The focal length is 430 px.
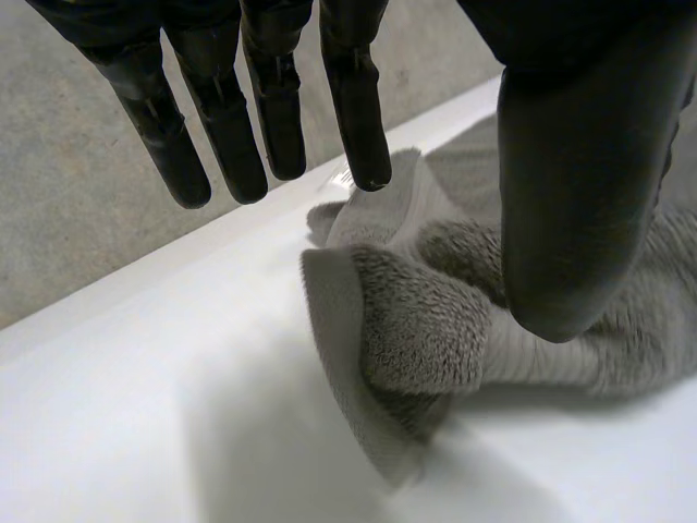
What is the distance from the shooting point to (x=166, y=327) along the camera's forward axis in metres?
0.351

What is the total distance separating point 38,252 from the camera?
0.547 m

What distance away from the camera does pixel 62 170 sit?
53.9 centimetres

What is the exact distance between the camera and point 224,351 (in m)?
0.287

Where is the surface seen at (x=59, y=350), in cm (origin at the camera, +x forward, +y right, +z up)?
(38.8, -26.6, -7.8)

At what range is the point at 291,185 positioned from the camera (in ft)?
2.145

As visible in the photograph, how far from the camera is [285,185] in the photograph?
0.668m

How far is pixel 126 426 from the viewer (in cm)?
25.3

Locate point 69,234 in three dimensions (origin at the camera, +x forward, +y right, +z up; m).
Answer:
(0.558, -0.369, 0.040)

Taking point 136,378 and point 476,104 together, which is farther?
point 476,104

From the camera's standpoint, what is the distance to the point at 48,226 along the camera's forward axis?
0.545 metres

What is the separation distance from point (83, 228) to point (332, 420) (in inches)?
20.06

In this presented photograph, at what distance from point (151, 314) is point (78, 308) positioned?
0.166 meters

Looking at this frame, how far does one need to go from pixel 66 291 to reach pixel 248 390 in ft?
1.513

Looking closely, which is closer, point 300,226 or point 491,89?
point 300,226

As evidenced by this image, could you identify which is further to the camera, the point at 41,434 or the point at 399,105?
the point at 399,105

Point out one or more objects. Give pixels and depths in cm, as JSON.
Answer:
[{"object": "bench", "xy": [130, 426], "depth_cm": 25.2}]

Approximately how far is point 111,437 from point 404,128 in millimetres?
631
